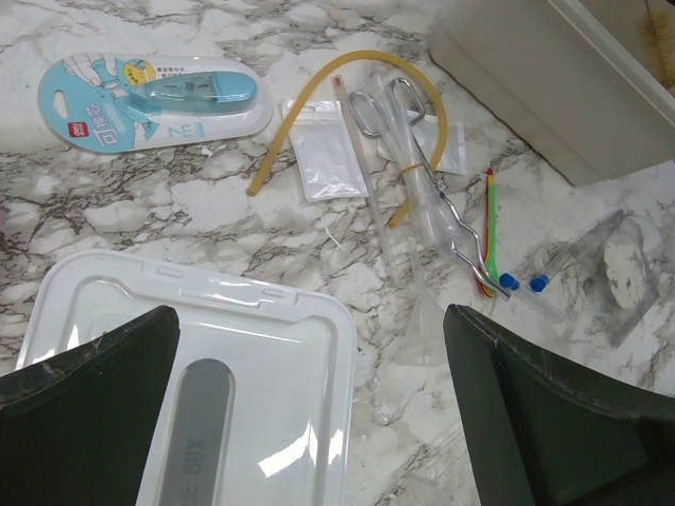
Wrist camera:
> What's the spacing between the jaw tips and the lid located at [251, 431]? Report lengths in centimetres.
Roughly 18.5 centimeters.
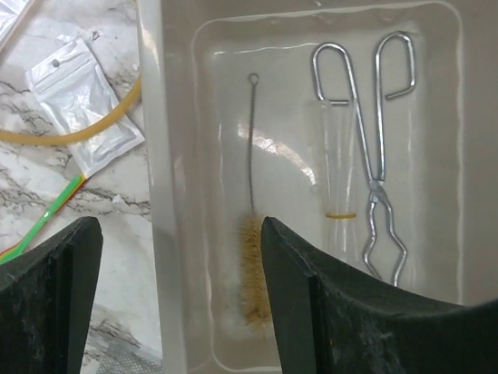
> What's the spacing between the jaw tips and the brush located at [257, 309]? Report lengths in centimetres.
Roughly 20.9 centimeters.
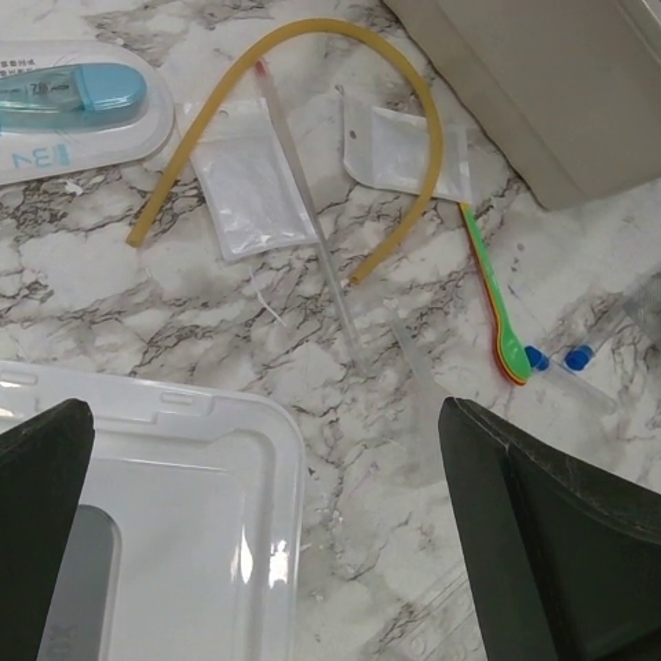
> What's the spacing between the jaw tips and the amber tubing located at [310, 26]? Report lengths in centimetres.
Roughly 32.7 centimeters.
